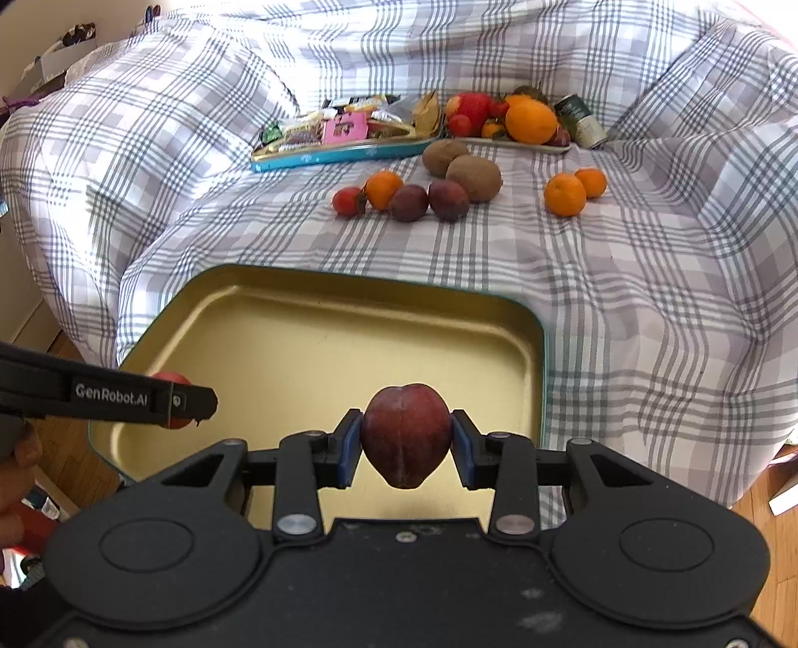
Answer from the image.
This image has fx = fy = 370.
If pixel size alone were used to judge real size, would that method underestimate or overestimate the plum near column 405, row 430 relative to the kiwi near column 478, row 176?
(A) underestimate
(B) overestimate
B
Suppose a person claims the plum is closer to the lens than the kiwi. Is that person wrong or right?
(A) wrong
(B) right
B
